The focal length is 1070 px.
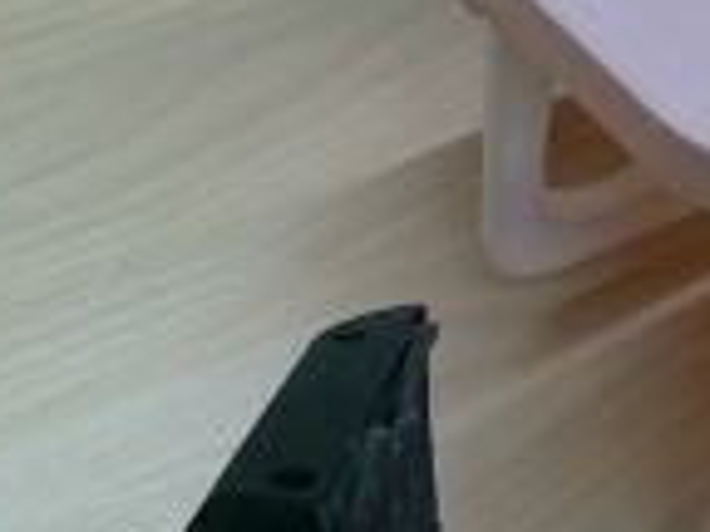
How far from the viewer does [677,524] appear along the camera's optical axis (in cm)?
25.0

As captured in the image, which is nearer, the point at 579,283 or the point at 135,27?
the point at 579,283

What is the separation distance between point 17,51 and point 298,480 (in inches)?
11.13

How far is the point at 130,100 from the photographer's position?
0.325 m

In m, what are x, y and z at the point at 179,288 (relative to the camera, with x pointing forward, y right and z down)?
(0.289, -0.043, 0.006)

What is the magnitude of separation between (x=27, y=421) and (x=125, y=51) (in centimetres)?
12.1

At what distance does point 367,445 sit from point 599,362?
0.676 ft

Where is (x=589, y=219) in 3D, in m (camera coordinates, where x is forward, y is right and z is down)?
(0.264, 0.059, -0.012)

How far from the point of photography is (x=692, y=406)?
0.270 m

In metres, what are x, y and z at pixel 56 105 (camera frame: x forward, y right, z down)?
(0.323, -0.080, -0.043)

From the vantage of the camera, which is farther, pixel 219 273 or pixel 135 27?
pixel 135 27

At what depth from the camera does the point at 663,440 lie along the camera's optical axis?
264mm

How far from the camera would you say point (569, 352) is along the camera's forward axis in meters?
0.278

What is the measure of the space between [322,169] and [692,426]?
0.411 feet

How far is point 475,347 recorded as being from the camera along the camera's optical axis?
27.9 centimetres

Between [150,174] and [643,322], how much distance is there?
0.140m

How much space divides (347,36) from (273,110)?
0.038 m

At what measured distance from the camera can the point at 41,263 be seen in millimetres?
292

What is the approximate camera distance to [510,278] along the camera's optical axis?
29.2 centimetres

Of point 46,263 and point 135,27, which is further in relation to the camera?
point 135,27

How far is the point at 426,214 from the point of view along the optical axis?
0.304 m
